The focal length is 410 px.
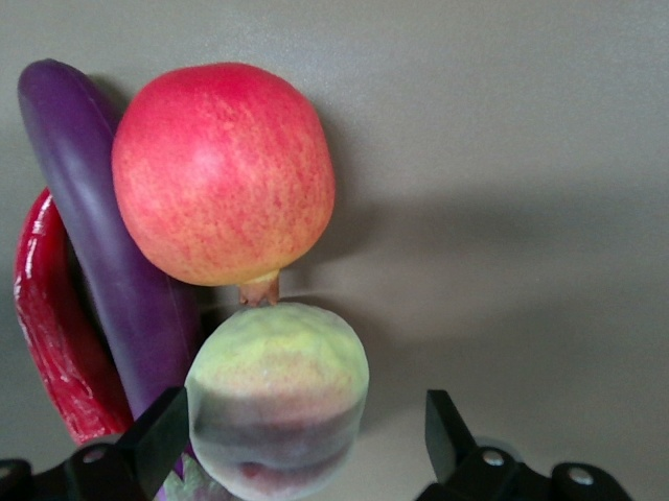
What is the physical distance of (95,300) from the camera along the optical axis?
162mm

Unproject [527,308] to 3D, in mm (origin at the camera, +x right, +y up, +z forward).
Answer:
(86, -26, 182)

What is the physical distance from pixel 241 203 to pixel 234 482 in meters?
0.10

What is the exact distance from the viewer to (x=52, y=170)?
0.15m

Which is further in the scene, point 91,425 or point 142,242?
point 91,425

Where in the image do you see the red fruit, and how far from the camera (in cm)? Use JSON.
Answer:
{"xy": [223, 172], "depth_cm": 11.2}

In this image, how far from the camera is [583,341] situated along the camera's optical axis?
182 mm

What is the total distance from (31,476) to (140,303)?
6.6cm

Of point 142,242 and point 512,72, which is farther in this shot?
point 512,72

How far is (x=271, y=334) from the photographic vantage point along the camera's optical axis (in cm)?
14.2

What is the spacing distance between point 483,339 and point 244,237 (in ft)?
0.41

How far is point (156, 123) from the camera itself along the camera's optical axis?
114 millimetres

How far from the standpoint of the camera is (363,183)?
0.18 meters

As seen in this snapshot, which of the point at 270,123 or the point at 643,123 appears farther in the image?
the point at 643,123

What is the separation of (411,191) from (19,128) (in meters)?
0.19

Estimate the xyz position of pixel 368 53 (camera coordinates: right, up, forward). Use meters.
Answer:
(0.013, 0.084, 0.170)

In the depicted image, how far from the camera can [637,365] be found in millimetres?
181

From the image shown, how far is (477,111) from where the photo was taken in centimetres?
16.9
